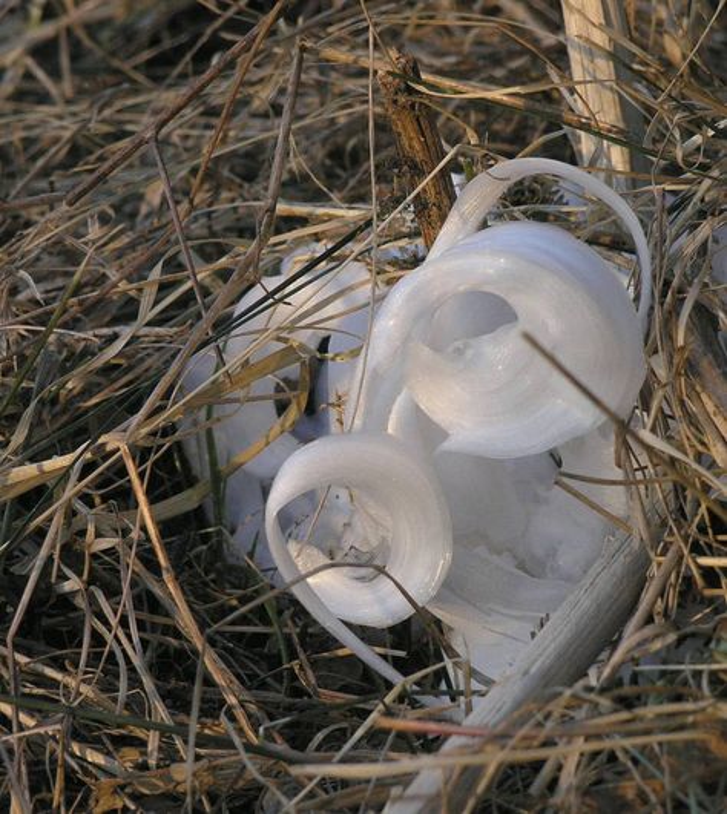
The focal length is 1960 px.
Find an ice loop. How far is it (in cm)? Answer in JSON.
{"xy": [467, 434], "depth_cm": 36.9}
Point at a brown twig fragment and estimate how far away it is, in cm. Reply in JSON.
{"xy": [417, 146], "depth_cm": 40.7}
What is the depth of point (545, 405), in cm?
36.3
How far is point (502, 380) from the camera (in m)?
0.37
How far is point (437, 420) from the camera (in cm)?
37.4
